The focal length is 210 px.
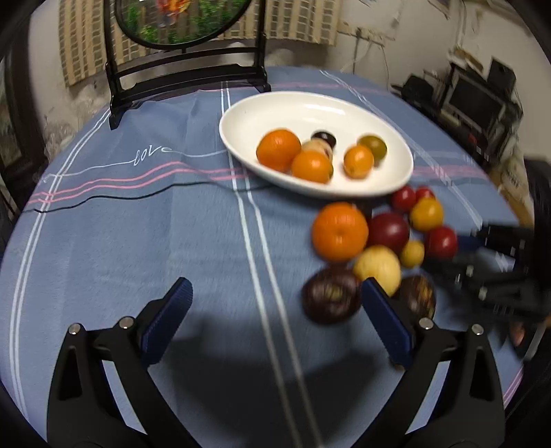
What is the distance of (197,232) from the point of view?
0.563ft

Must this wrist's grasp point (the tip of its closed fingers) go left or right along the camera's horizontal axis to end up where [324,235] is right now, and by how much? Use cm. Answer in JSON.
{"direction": "right", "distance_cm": 3.6}

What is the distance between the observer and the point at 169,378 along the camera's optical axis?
9.6cm

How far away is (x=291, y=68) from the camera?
0.538 meters

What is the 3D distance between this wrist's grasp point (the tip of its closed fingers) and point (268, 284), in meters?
0.024

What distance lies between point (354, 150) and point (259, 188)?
0.111 m

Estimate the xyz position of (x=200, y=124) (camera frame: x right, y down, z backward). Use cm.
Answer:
(-11.4, -14.3, -28.6)

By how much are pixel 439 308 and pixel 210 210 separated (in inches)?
9.01

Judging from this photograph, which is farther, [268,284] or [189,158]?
[189,158]

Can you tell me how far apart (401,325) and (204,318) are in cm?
12.0

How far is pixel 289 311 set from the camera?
5.41 inches

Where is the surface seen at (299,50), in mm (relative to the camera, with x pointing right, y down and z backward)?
(129, -889, -850)

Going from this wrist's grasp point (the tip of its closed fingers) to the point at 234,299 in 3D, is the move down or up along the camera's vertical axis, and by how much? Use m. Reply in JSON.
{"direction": "down", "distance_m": 0.022}

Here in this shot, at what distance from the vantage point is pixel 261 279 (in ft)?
0.497

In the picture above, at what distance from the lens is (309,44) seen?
827 mm

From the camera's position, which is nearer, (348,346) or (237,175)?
(348,346)

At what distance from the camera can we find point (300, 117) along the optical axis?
0.308 metres

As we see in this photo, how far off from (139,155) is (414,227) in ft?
1.126

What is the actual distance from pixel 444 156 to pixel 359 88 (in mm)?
301

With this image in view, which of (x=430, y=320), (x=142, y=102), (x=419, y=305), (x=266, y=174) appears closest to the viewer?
(x=430, y=320)

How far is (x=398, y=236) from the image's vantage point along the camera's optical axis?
147 millimetres

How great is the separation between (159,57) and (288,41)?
647 millimetres

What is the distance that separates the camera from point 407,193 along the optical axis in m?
0.193

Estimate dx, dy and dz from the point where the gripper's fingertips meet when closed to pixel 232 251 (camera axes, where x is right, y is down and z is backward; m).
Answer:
(-0.034, -0.009, -0.033)

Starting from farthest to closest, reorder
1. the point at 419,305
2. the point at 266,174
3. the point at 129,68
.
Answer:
the point at 129,68
the point at 266,174
the point at 419,305

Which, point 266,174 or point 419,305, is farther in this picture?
point 266,174

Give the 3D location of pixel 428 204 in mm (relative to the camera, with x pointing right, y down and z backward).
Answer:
(158, -15, -177)
